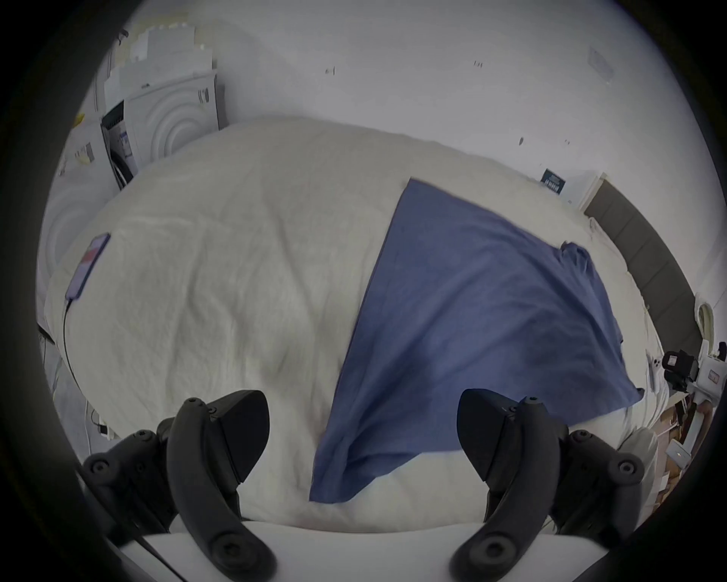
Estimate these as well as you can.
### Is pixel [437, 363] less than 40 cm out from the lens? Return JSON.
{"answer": true}

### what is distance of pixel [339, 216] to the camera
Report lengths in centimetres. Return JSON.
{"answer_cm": 30.7}

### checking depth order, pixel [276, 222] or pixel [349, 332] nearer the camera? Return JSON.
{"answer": "pixel [349, 332]"}

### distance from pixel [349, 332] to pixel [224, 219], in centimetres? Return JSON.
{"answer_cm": 26.0}

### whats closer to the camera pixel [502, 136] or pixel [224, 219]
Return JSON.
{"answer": "pixel [224, 219]"}

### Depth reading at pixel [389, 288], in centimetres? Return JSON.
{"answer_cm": 24.4}

